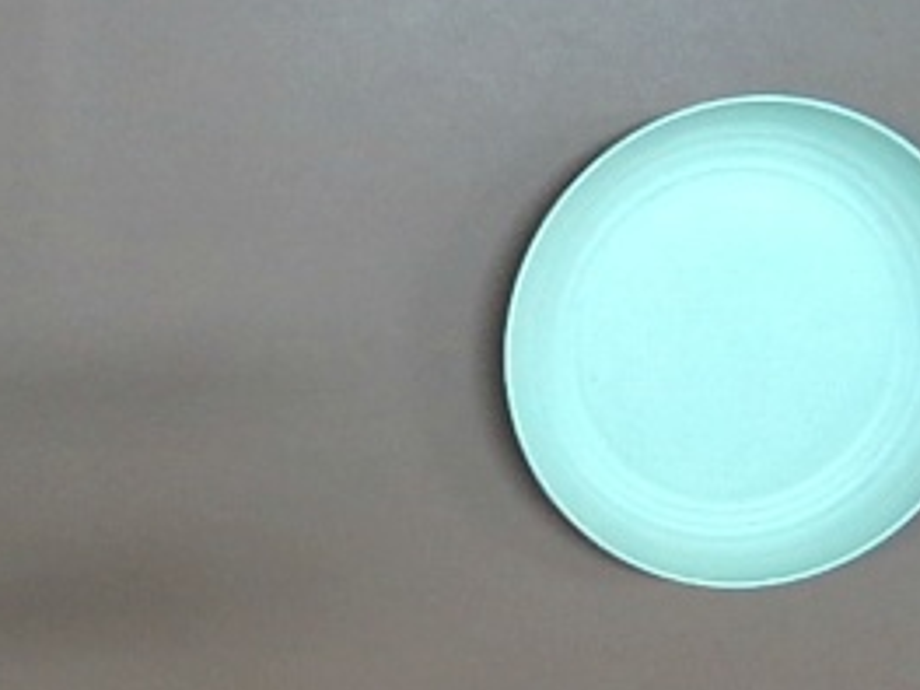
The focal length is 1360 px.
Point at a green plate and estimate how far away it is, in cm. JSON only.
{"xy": [750, 323], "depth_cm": 62.6}
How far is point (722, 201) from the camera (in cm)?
61.5
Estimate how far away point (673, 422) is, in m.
0.635
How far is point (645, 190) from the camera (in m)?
0.612
